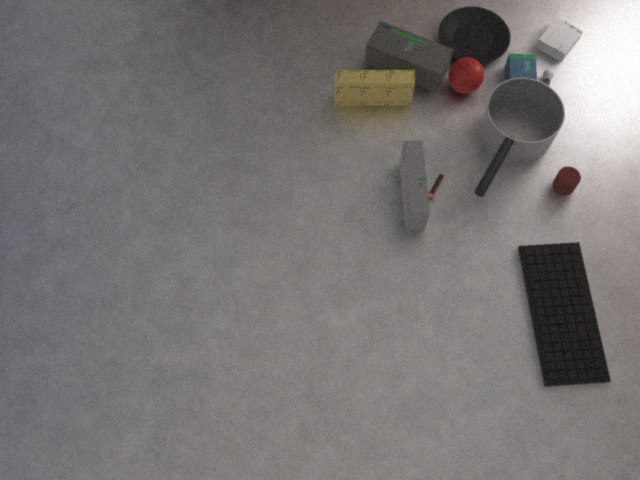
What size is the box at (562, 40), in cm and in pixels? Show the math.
Real size ≈ 7.4 cm
Endpoints: (545, 31), (572, 46)
Size in the image = √((572 − 545)² + (46 − 31)²) = 31 px
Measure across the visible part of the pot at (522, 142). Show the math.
Real size ≈ 15.2 cm
Endpoints: (480, 129), (547, 150)
Size in the image = √((547 − 480)² + (150 − 129)²) = 70 px
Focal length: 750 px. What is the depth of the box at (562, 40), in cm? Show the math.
Depth = focal length × real size ÷ size in the image = 750 × 7.4 ÷ 31 = 179.0 cm
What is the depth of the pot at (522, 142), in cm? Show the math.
Depth = focal length × real size ÷ size in the image = 750 × 15.2 ÷ 70 = 162.9 cm
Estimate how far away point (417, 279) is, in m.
1.572
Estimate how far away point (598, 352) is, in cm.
149.0
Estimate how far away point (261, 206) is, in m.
1.642
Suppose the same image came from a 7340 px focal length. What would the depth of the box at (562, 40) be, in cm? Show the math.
Depth = focal length × real size ÷ size in the image = 7340 × 7.4 ÷ 31 = 1752.1 cm
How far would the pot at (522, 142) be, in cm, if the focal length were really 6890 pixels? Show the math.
Depth = focal length × real size ÷ size in the image = 6890 × 15.2 ÷ 70 = 1496.1 cm
